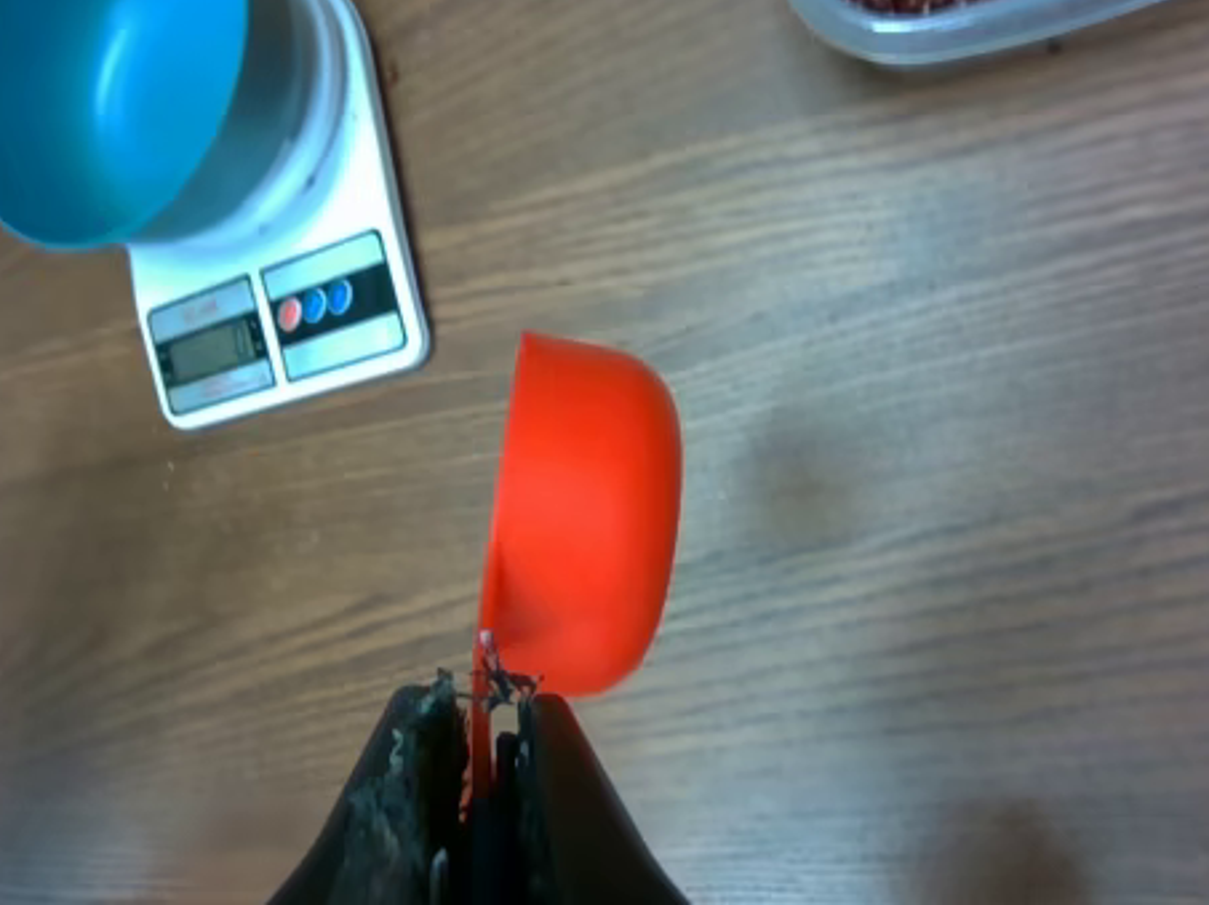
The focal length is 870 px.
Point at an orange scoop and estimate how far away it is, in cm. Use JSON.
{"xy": [588, 476], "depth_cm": 12.4}
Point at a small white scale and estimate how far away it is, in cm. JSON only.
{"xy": [281, 294], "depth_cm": 40.5}
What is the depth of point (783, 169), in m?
0.336
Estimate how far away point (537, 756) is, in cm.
7.6
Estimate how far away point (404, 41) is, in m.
0.405
